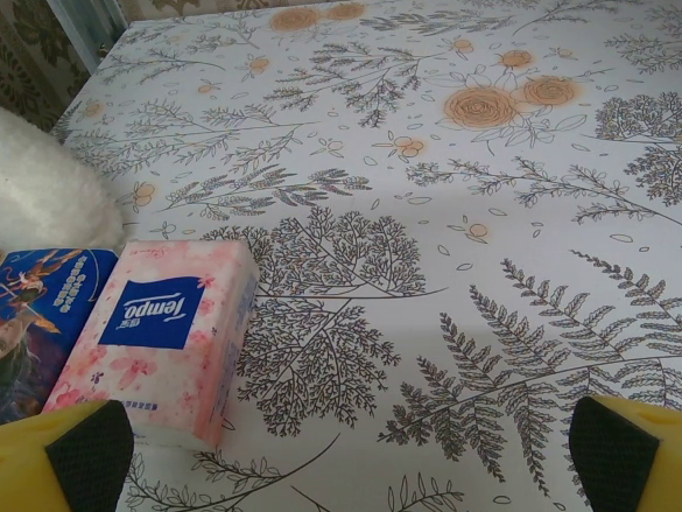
Camera distance of the blue pack at 20,329? No need to be exact. Write numbers in words.
sixteen centimetres
Find the distance between the pink tissue pack at 162,342 and the camera. No need to be exact. Write numbers in words.
fifteen centimetres
Find the distance between pixel 213,372 and the camera. No need to be exact. Write numbers in words.
fifteen centimetres
Give me the range from the camera to pixel 320,201. No need to be exact. Write numbers in words.
twenty-three centimetres
Which one's further back, pixel 44,269 or pixel 54,488?
pixel 44,269
Which object, pixel 443,125 or pixel 264,344, has more distance to the camera?
pixel 443,125
Camera-to-pixel 274,447 range? No need to be exact. Write numbers in words.
sixteen centimetres
